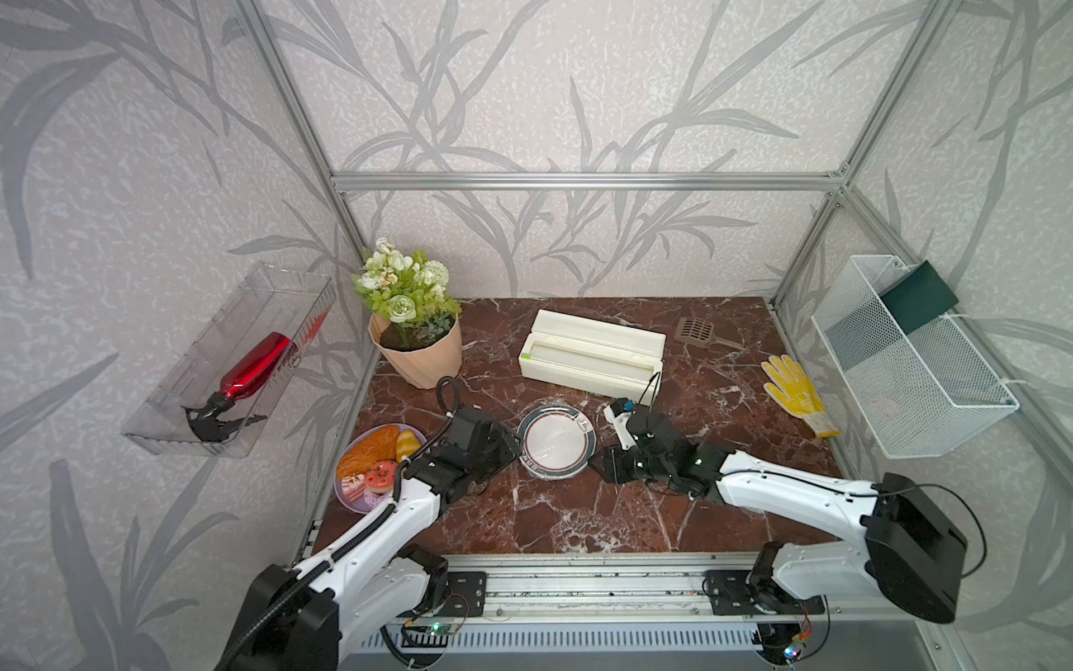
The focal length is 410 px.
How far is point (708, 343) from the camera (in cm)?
112.3
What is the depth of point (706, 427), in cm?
97.0
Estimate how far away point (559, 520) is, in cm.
84.0
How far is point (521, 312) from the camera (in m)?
1.21
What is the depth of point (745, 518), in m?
0.84
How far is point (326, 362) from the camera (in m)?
0.99
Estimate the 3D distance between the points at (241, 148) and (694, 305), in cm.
111.0
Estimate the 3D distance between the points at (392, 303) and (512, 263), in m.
0.43
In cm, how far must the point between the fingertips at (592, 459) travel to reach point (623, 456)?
10.4
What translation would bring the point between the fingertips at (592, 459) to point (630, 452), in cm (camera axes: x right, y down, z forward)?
6.0, -4.1, -9.3
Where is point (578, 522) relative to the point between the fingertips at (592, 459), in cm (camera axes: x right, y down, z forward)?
-2.7, 13.2, 1.7
